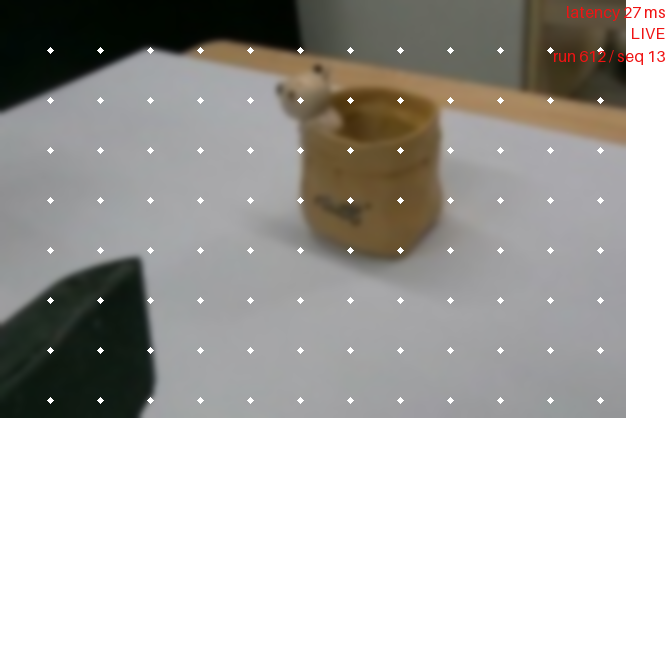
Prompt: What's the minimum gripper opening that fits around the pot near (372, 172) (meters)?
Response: Looks like 0.075 m.

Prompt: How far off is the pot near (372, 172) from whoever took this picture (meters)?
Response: The depth is 0.305 m.

